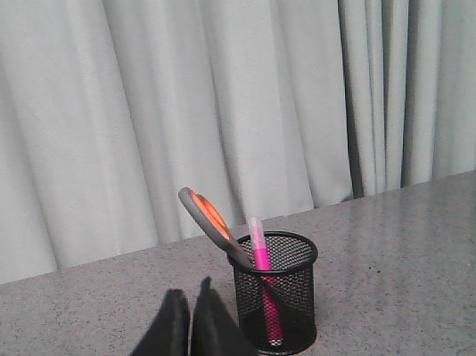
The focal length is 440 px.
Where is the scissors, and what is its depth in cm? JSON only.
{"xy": [203, 213], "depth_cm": 40.9}
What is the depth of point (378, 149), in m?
0.800
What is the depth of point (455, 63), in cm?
82.0
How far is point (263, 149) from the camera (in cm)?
71.2
